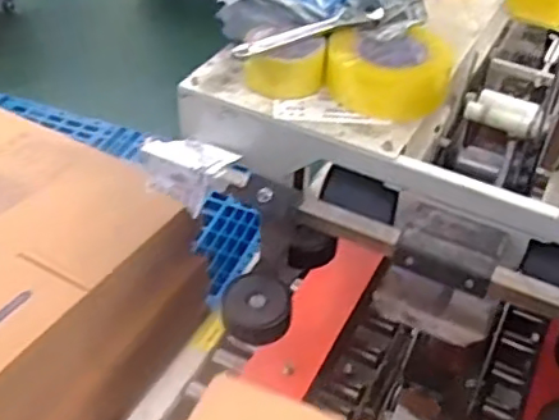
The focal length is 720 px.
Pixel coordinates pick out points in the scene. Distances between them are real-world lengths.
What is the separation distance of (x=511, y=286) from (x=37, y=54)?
7.168ft

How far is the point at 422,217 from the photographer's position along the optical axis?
0.73 metres

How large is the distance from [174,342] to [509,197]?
646mm

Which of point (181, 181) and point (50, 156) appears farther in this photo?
point (50, 156)

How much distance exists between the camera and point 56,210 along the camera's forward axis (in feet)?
3.71

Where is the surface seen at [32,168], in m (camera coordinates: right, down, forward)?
(-0.407, -0.070, 1.198)

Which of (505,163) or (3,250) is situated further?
(3,250)

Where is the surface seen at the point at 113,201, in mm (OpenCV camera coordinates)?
(-264, -14, 1152)

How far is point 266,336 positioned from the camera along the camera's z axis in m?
0.78

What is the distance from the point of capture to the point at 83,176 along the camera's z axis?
3.922 feet

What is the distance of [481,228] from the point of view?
708mm

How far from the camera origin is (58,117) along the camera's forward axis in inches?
80.13

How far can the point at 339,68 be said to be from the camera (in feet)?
2.54

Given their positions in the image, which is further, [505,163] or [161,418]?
[161,418]

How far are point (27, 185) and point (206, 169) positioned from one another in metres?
0.51

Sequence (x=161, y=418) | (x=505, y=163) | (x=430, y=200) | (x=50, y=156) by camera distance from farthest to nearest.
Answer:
1. (x=50, y=156)
2. (x=161, y=418)
3. (x=505, y=163)
4. (x=430, y=200)

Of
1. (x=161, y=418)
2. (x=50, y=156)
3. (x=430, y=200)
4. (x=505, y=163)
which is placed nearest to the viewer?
(x=430, y=200)

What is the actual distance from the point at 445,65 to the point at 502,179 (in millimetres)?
144

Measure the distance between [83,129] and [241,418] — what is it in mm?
1487

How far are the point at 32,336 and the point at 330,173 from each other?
1.527ft

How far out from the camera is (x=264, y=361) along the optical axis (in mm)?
990

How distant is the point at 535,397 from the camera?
93.9 centimetres

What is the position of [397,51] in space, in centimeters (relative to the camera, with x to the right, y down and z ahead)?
(13.2, -17.7, 79.6)
